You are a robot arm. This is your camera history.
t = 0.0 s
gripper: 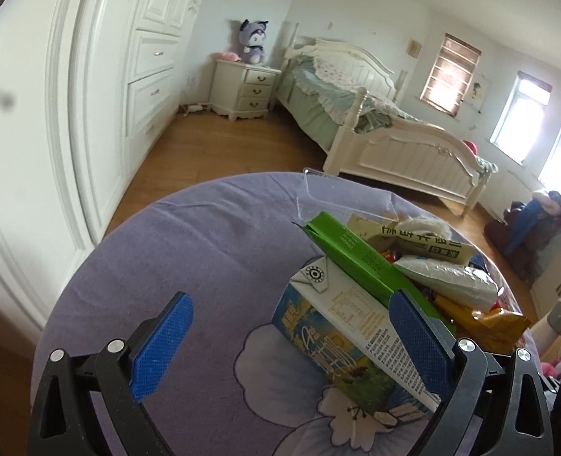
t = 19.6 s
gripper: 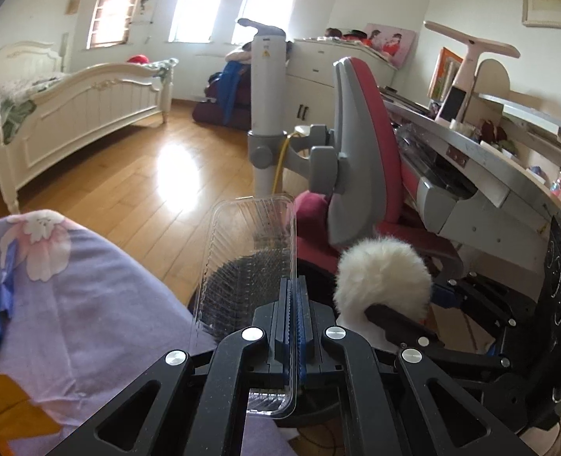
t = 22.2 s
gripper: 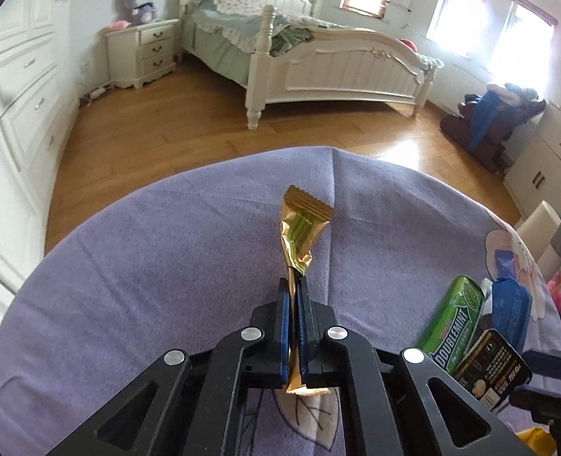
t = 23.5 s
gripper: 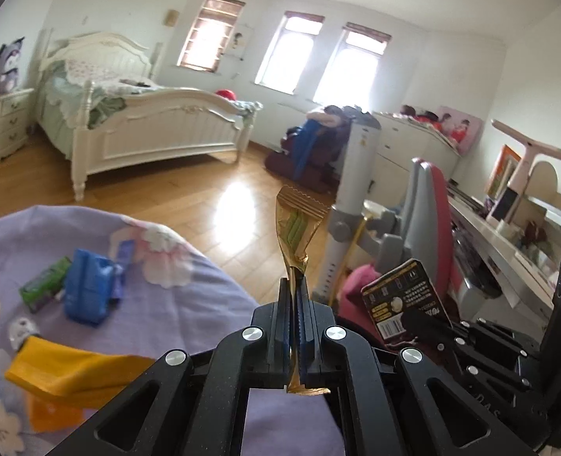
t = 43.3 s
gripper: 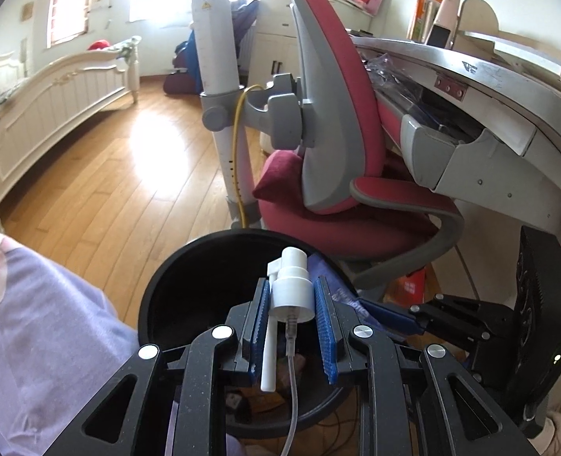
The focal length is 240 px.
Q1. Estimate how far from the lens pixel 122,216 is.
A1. Approx. 87.0 centimeters.

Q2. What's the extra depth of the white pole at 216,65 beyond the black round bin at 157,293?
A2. Approx. 10.8 centimeters.

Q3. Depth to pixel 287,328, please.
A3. Approx. 11.5 centimeters.

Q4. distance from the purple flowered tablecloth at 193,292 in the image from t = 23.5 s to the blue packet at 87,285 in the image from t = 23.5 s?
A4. Approx. 12.2 centimeters.

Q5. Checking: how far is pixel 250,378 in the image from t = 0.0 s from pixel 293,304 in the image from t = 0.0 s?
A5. Approx. 5.4 centimeters.

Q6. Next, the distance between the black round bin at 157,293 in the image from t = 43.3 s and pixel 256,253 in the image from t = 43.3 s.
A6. Approx. 15.3 centimeters.

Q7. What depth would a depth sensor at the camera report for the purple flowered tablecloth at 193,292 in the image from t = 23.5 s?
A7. Approx. 25.7 centimeters.

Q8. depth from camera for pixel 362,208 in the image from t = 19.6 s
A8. Approx. 40.3 centimeters.

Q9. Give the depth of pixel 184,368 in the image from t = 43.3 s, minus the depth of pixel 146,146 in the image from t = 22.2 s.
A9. -102.2 centimeters.

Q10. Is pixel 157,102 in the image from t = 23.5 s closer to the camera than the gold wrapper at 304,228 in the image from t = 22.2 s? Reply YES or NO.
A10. NO.

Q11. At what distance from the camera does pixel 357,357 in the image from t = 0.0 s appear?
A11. Approx. 11.4 centimeters.

